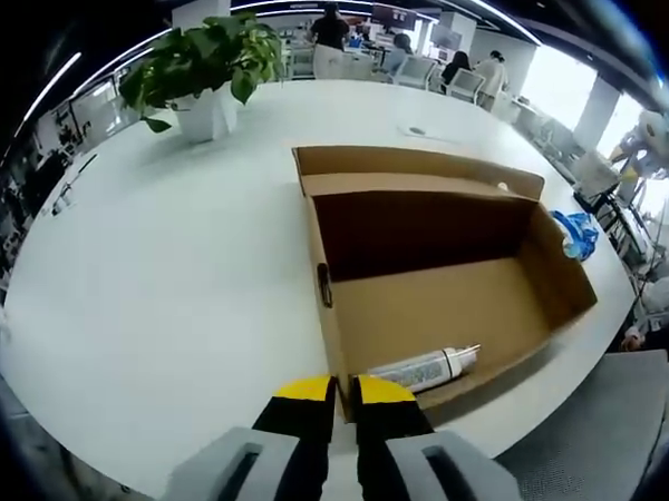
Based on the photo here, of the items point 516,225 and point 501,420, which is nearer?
point 501,420

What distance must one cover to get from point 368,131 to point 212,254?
1.300 ft

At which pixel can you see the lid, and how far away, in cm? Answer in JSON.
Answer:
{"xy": [417, 169], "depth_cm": 33.2}

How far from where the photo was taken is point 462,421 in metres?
0.15

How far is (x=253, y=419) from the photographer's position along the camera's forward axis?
149mm

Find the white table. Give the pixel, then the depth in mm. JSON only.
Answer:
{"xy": [155, 278], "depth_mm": 222}

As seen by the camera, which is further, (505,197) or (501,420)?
(505,197)

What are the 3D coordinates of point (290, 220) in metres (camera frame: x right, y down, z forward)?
(-0.054, -0.036, 0.281)

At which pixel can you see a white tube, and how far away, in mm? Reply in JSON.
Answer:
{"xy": [426, 372], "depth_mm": 152}

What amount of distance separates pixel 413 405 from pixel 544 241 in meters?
0.28

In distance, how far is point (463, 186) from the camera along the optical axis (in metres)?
0.28

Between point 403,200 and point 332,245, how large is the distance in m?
0.07

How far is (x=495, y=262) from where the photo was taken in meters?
0.26

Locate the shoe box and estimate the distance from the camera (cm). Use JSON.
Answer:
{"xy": [424, 313], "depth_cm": 21.3}

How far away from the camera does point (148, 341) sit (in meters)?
0.18

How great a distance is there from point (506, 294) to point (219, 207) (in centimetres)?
39.3

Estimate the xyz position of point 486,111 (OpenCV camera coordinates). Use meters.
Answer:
(0.761, -0.736, 0.861)

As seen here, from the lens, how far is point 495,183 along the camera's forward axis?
296mm

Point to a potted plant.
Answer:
(205, 71)

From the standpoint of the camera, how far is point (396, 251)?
23.5 cm

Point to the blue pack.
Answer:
(577,235)

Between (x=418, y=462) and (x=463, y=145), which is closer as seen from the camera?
(x=418, y=462)

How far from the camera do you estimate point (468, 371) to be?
168 mm
